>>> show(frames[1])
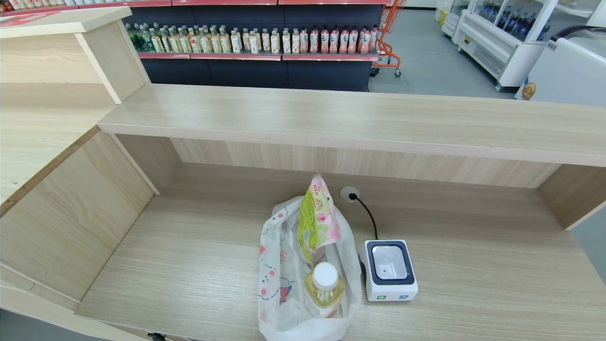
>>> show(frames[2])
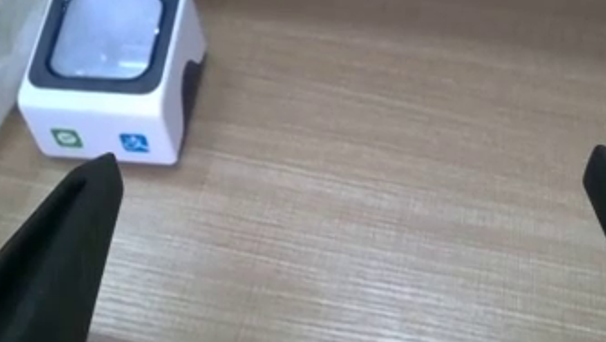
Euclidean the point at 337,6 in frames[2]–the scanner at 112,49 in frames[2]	0.194 m
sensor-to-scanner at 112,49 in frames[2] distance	0.392 m
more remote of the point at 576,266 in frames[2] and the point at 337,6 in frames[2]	the point at 337,6 in frames[2]
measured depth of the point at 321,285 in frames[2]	0.367 m
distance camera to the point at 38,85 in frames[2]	0.378 m
